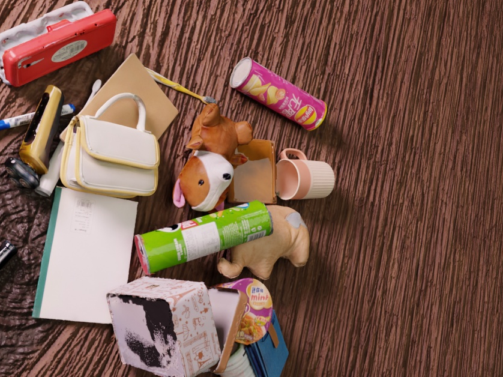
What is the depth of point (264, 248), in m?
1.01
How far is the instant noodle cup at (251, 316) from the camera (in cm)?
99.5
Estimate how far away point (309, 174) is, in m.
1.11
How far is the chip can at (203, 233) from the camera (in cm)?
96.3
